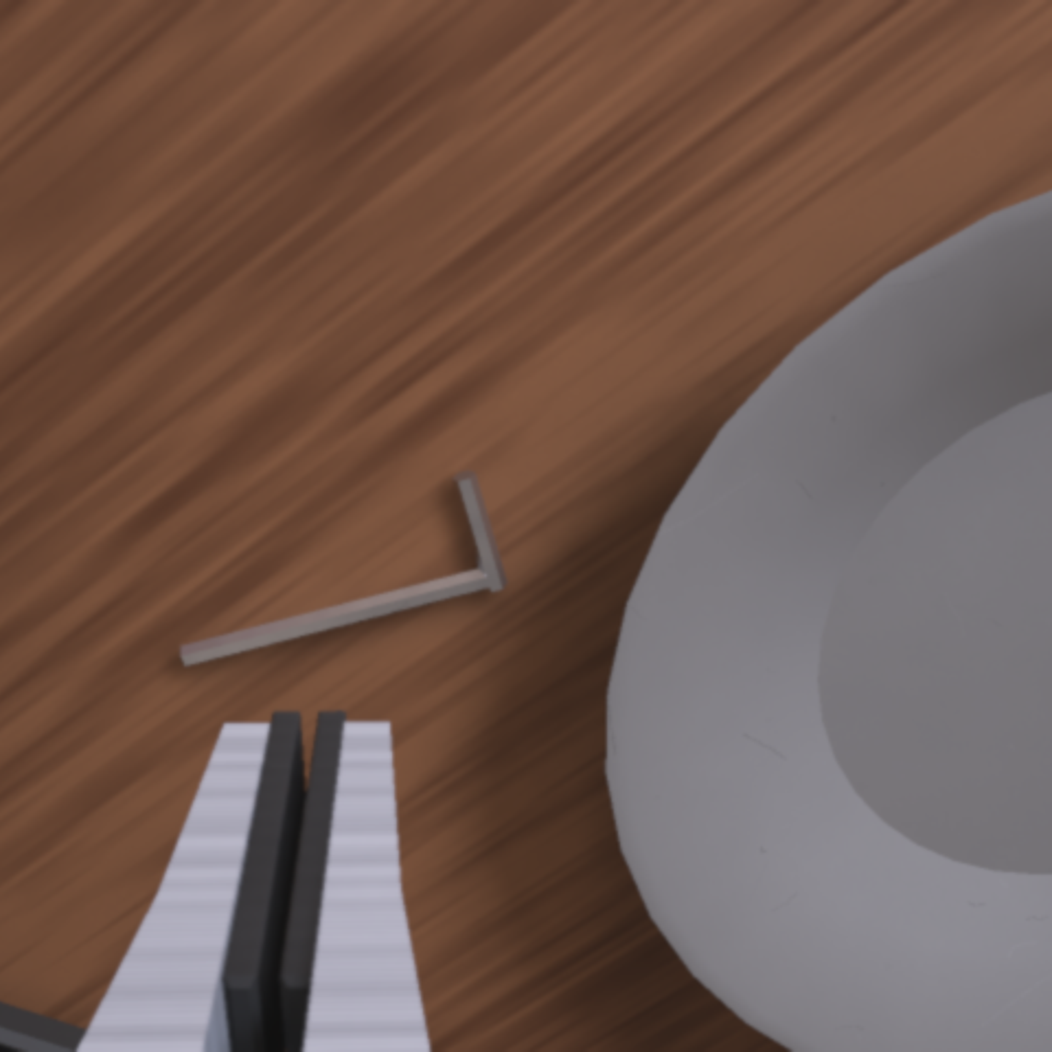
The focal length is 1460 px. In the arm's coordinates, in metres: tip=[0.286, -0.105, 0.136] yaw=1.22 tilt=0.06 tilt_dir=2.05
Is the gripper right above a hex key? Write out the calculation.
Hex key: at (378, 603)
Going straight down, the gripper lands at: (355, 305)
Offset right in the image: about 0.002 m
Offset up in the image: about -0.043 m
Image right, in the arm's axes = (cos(yaw), sin(yaw)) = (cos(1.22), sin(1.22)) = (0.344, 0.939)
Image up, in the arm's axes = (-sin(yaw), cos(yaw)) = (-0.939, 0.344)
Move = offset right * image right + offset up * image up = 0.002 * (0.344, 0.939) + (-0.043) * (-0.939, 0.344) = (0.041, -0.013) m
Goal = tip + move = (0.286, -0.105) + (0.041, -0.013) = (0.327, -0.118) m
Distance to move = sqrt(0.041^2 + (-0.013)^2) = 0.043 m
Lined up (within 0.02 m)? 0.043 >= 0.02, so no
